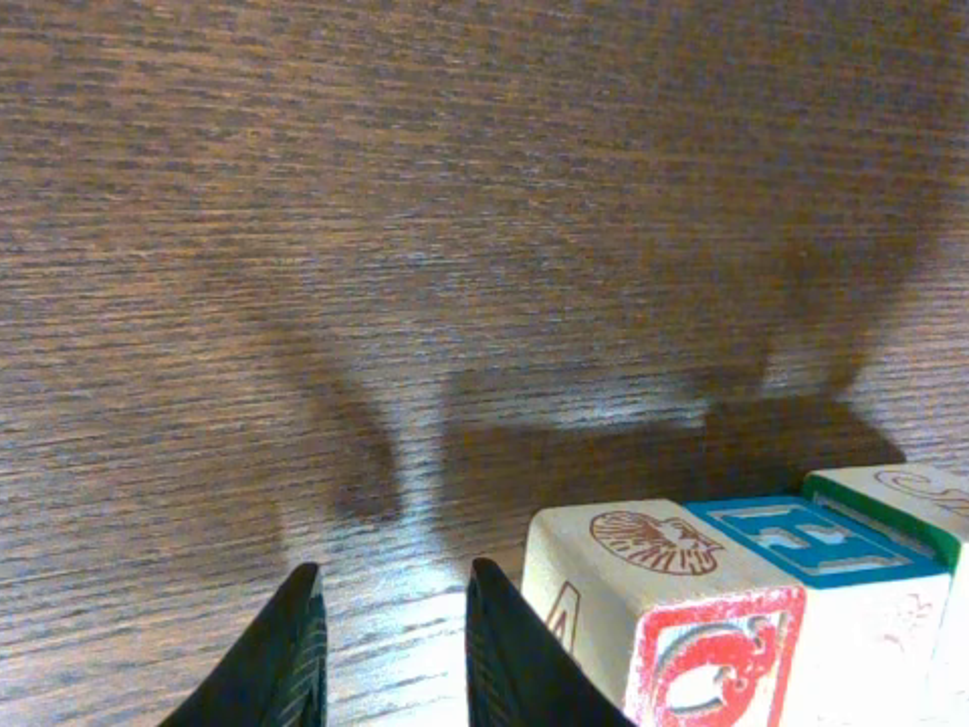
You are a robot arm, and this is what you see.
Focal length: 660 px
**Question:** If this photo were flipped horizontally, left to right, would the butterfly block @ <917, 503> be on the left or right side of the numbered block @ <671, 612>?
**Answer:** Left.

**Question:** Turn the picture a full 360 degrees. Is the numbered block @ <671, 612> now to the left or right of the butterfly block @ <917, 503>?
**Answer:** Left.

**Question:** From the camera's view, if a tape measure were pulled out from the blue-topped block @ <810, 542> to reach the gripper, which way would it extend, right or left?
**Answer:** Left.

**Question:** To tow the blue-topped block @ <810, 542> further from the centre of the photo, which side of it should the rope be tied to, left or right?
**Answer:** Right.

